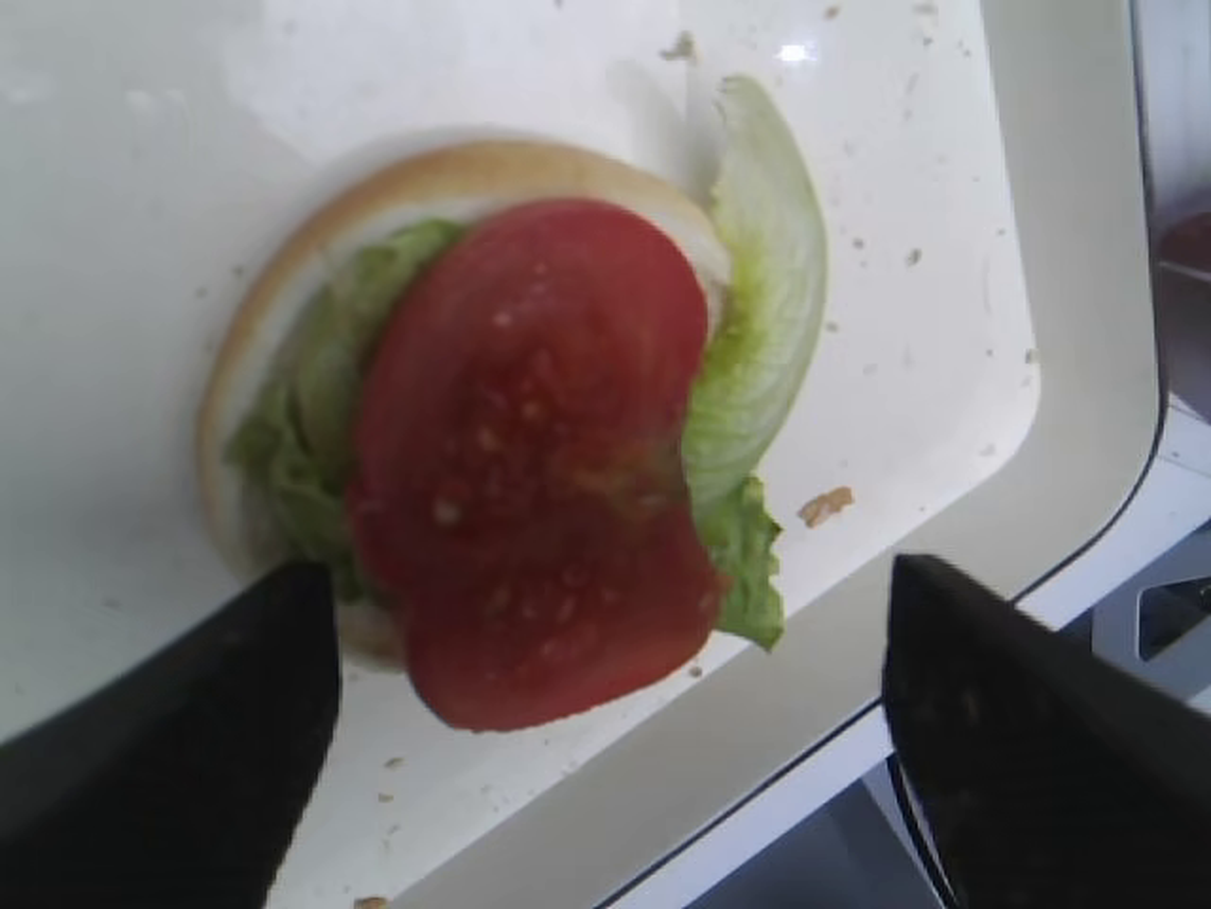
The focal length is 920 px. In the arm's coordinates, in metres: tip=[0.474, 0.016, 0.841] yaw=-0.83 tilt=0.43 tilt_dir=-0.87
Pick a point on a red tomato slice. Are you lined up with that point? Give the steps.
Red tomato slice: pixel (519, 483)
Going straight down, the gripper lands at: (551, 546)
Gap right in the picture ≈ -0.005 m
Gap up in the picture ≈ 0.013 m
Picture right, in the arm's axes = (cos(yaw), sin(yaw)) = (cos(-0.83), sin(-0.83)) = (0.675, -0.738)
Picture up, in the arm's axes = (-sin(yaw), cos(yaw)) = (0.738, 0.675)
Move = gap right × picture right + gap up × picture up = -0.005 × (0.675, -0.738) + 0.013 × (0.738, 0.675) = (0.006, 0.012) m
New position = tip + move = (0.474, 0.016) + (0.006, 0.012) = (0.480, 0.028) m
Length of the move = √(0.006² + 0.012²) = 0.013 m
Lined up (within 0.02 m)? 0.013 < 0.02, so yes
